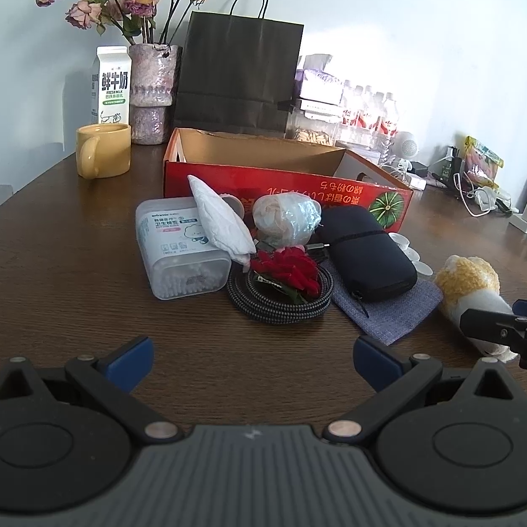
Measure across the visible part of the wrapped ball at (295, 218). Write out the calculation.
Physical size ≈ 6.8 cm
Endpoints: (255, 224), (320, 215)
Size in pixels = √((320 - 255)² + (224 - 215)²) = 66 px
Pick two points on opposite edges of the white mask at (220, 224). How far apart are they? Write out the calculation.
Physical size ≈ 7.7 cm
Endpoints: (191, 192), (250, 258)
Size in pixels = √((250 - 191)² + (258 - 192)²) = 89 px
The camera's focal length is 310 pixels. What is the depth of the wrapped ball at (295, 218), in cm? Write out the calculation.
Depth = focal length × physical size / size in pixels = 310 × 6.8 / 66 = 31.9 cm
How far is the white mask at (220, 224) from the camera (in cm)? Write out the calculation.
Depth = focal length × physical size / size in pixels = 310 × 7.7 / 89 = 26.8 cm
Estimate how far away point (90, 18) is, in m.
0.407
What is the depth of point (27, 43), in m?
0.545
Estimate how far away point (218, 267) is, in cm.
24.8
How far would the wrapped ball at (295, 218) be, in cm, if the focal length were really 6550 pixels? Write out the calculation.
Depth = focal length × physical size / size in pixels = 6550 × 6.8 / 66 = 674.8 cm
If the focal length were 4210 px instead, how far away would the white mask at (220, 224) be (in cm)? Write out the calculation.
Depth = focal length × physical size / size in pixels = 4210 × 7.7 / 89 = 364.2 cm
